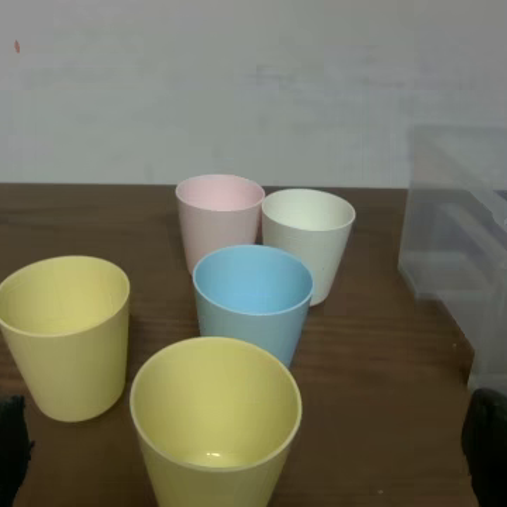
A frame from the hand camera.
Prompt: Would you mind estimating how wide the yellow cup at [59, 300] is, in meters? A rough figure will do.
Response: roughly 0.07 m

Prompt: Before I go further, how long is the yellow cup at [59, 300], in meters? A rough figure will do.
Response: roughly 0.10 m

Prompt: Estimate the camera's range to the blue cup at [251, 279]. [meters] A rough figure will do.
Response: roughly 0.32 m

